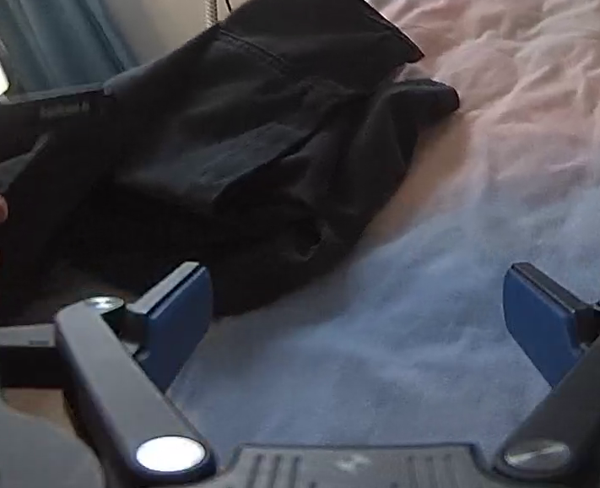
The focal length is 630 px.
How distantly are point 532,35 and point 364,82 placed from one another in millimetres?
136

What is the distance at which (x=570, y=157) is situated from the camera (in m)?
0.322

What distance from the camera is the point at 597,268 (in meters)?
0.261

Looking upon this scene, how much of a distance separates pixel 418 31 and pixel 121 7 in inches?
58.71

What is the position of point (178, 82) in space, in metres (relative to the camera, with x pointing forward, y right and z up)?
(0.442, -0.090, 0.115)

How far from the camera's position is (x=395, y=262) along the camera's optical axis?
1.068 ft

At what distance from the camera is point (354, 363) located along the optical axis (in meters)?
0.285

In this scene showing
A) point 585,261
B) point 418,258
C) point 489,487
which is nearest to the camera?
point 489,487

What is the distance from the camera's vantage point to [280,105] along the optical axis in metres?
0.408

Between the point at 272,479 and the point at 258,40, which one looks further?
the point at 258,40

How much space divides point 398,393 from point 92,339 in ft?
0.636

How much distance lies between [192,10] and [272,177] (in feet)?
5.038

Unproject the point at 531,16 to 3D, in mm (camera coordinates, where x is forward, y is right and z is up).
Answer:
(447, 183, 175)

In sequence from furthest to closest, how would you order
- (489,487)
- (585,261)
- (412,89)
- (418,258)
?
(412,89), (418,258), (585,261), (489,487)

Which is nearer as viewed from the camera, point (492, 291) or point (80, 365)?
point (80, 365)

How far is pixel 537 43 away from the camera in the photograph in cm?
41.6

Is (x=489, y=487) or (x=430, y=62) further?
(x=430, y=62)

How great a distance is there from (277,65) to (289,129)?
6.1cm

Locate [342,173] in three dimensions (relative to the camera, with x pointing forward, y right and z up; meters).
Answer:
(0.371, 0.025, 0.042)

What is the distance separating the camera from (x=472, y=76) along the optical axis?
0.424 metres

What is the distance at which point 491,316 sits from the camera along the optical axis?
27.0 cm

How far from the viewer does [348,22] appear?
17.67 inches

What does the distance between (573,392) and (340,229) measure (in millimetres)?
278
